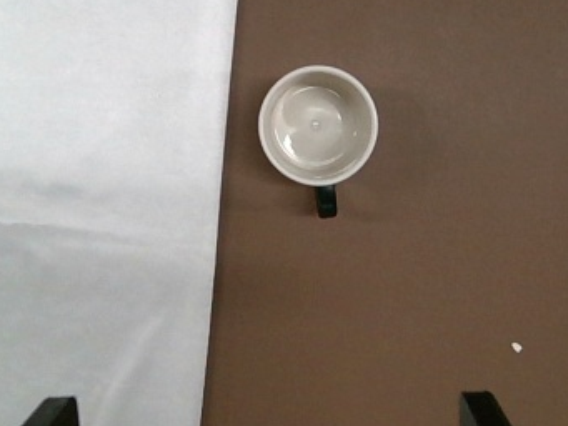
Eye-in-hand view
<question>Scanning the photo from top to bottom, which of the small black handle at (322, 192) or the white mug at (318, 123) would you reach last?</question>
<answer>The small black handle</answer>
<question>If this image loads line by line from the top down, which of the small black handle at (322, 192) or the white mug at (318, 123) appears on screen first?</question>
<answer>The white mug</answer>
